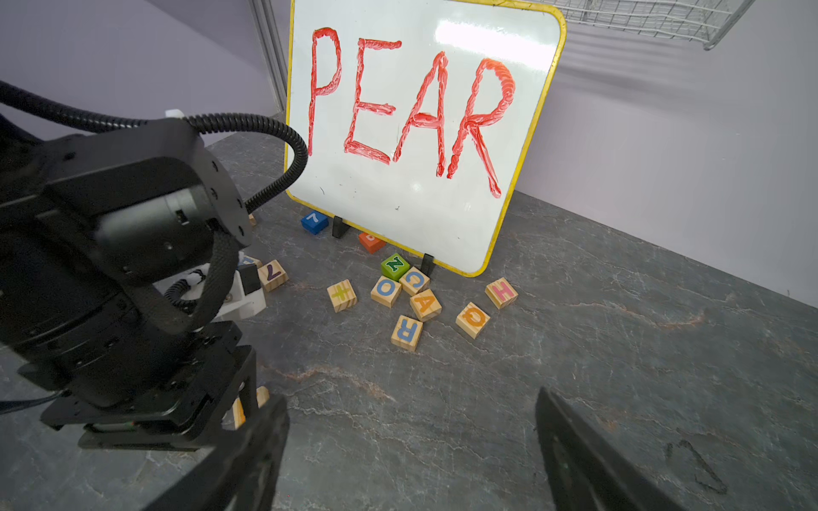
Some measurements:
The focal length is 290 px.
[request] would 14cm of forward travel leave the gripper short of the block @ (425, 304)
[A] Yes
[B] No
[reply] A
[request] Lateral offset direction of the block @ (425, 304) relative to the TCP: left or right?
[A] right
[B] left
[reply] A
